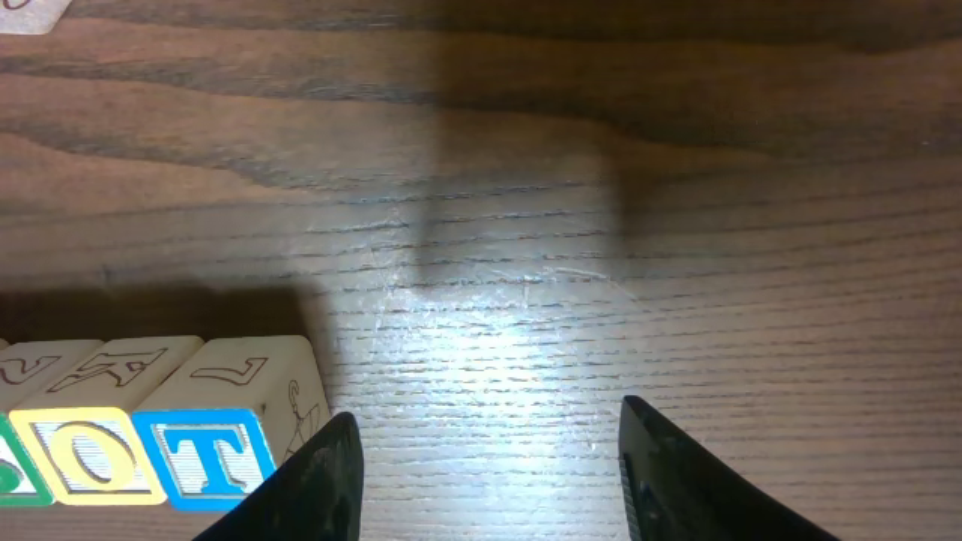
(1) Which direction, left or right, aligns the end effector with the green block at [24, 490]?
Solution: It's left for the green block at [24, 490].
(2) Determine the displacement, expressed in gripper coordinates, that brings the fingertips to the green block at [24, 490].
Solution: You'd move 11.0 cm to the left, 2.8 cm down and 1.3 cm forward.
